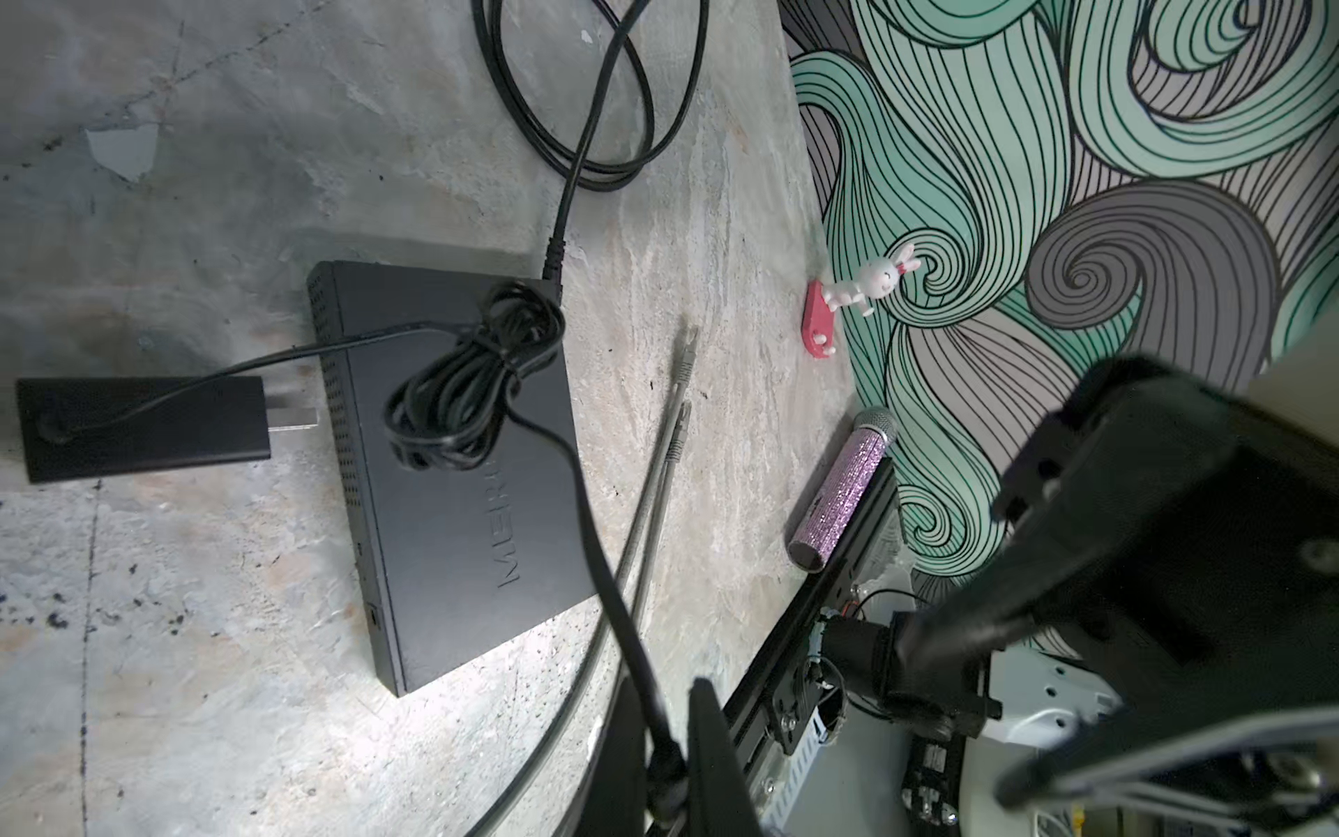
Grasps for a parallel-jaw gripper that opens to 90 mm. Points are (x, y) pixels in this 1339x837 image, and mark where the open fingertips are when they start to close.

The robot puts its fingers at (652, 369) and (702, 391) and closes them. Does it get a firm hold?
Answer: Yes

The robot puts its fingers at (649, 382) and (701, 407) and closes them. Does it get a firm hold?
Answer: Yes

